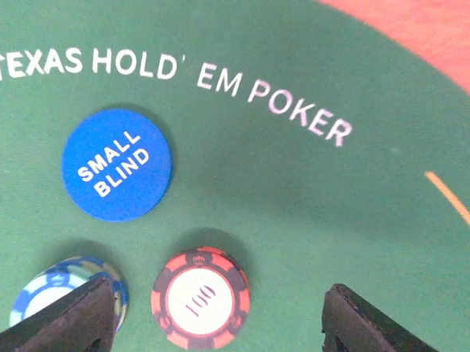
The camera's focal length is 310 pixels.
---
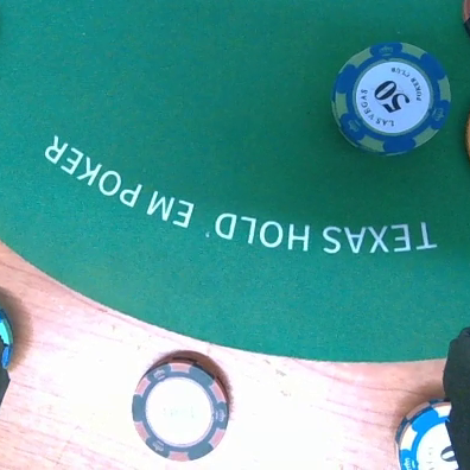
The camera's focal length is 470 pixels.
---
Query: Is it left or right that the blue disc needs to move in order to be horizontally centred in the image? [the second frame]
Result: Left
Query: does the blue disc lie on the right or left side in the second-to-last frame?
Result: Left
